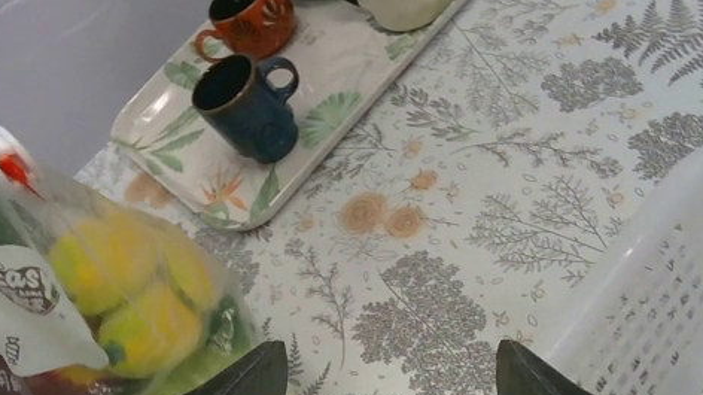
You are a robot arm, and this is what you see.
Input: Check this for me: is the blue cup at pixel (234,94) narrower than 5.7 cm? Answer in JSON.
Output: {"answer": false}
Input: Toward which side of the frame must the bag at pixel (42,328) be moved to get to the tray at pixel (346,60)? Say left or right. Answer in JSON.
Output: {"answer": "right"}
Input: The location of the tray at pixel (346,60): how do I move the blue cup at pixel (234,94) there, using the camera's left/right, up/down and forward/back? Measure in cm. Use signs: + is right and down and forward. Answer in JSON.
Output: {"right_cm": 9.3, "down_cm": -4.9, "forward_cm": 5.2}
Input: If someone slid the tray at pixel (346,60) over to the bag at pixel (42,328), would it travel up or down in the frame? Answer in JSON.
Output: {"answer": "down"}
